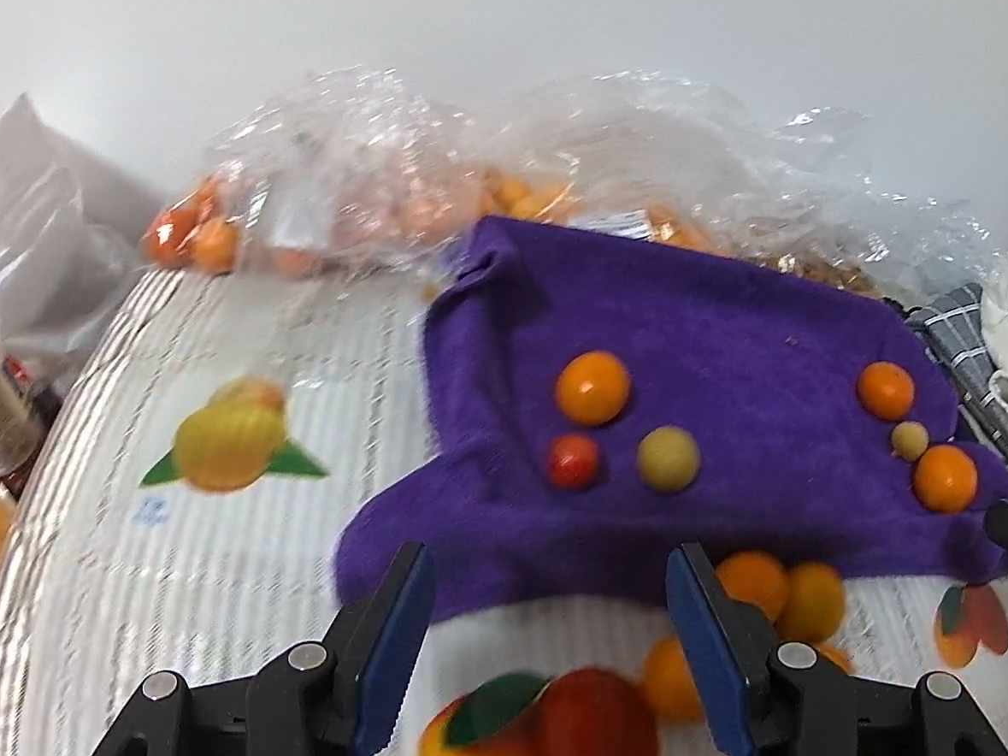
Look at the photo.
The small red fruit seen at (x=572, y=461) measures 2 cm across.
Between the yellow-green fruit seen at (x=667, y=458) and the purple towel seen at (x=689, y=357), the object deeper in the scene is the purple towel.
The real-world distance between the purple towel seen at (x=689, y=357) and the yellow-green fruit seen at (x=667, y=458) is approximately 10 cm.
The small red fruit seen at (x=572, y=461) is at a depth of 21 cm.
